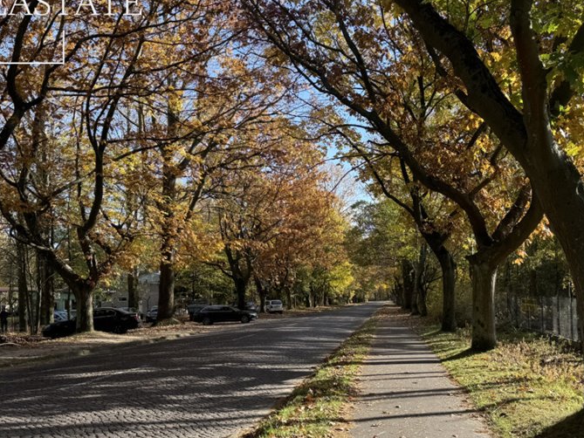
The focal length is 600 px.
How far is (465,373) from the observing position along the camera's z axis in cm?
1226

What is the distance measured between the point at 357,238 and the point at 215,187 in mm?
22691

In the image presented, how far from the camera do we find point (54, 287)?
180 ft

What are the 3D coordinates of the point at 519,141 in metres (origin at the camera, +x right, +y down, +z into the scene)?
(2.87, -0.97, 7.47)

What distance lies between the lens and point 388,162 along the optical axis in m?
21.3

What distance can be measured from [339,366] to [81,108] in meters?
15.5

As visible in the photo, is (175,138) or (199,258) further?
(199,258)

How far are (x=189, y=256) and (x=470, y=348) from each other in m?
16.7

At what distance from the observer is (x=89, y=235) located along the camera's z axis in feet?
87.3

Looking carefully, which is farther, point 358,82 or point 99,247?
point 99,247

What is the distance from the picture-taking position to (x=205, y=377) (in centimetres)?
1273

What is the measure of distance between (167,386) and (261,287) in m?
51.9

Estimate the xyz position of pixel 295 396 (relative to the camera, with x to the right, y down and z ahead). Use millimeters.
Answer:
(59, 3055, 10073)

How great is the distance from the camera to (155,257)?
30613 mm

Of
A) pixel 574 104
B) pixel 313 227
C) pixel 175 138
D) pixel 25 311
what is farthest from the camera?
pixel 313 227

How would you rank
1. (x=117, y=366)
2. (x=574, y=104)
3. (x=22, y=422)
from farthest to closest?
(x=117, y=366), (x=574, y=104), (x=22, y=422)

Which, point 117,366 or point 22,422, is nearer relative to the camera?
point 22,422

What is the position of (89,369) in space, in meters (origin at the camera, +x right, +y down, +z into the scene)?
(-4.89, 3.65, 14.46)

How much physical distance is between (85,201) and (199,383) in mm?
19449

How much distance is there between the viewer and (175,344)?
23.1 metres

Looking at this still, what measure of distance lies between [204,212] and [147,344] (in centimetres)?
2296

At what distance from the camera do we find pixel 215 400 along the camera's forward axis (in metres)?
10.1

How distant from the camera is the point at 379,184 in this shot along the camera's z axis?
2345cm
